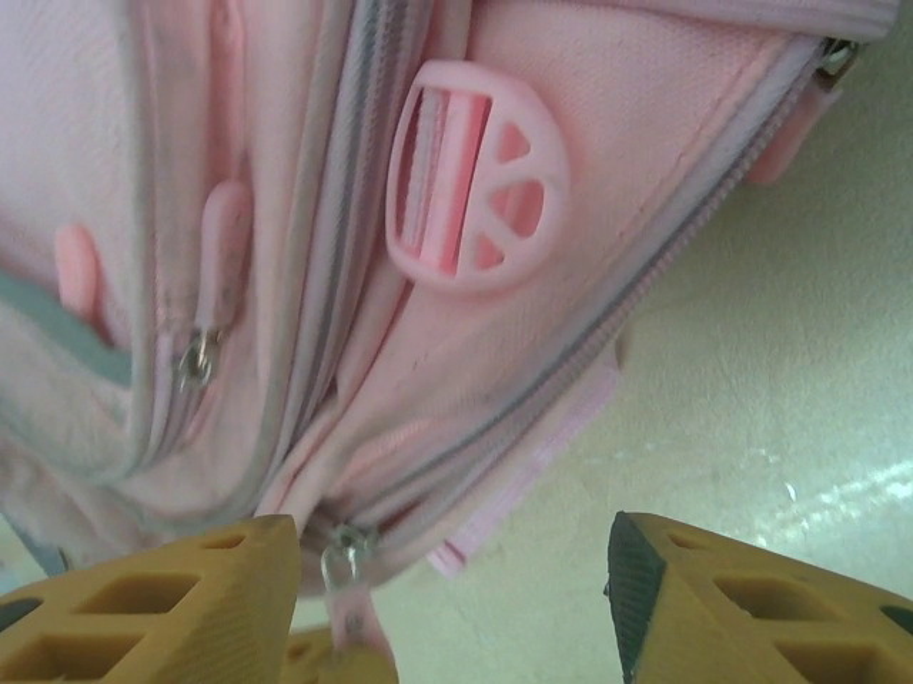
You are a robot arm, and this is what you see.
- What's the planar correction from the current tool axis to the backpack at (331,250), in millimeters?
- left: 25 mm, up: 42 mm
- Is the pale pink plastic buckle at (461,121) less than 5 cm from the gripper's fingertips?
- no
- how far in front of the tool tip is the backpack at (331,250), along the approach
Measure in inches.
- 1.3 in
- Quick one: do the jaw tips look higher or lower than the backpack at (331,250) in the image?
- lower
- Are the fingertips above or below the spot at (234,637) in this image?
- above
